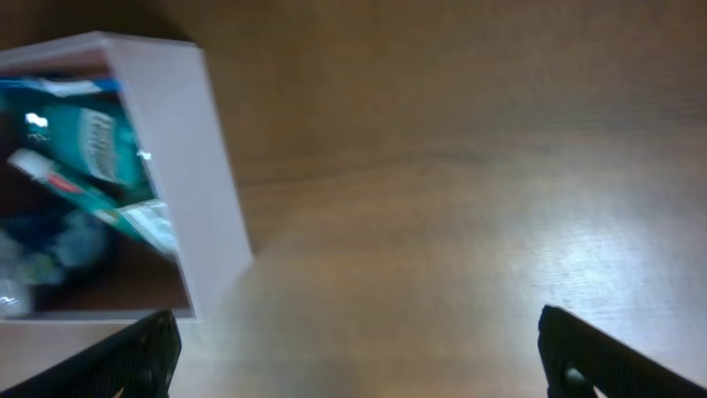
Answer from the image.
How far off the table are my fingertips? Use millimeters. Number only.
206

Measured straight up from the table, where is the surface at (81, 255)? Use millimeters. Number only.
46

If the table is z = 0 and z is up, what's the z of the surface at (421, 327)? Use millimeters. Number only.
0

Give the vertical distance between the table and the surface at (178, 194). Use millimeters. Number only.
75

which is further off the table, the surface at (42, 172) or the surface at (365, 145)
surface at (42, 172)

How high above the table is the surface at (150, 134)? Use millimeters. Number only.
83

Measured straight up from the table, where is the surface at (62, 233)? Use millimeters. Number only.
58

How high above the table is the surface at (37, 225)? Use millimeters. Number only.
69

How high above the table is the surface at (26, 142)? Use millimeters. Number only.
38

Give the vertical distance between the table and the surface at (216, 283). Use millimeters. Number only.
63

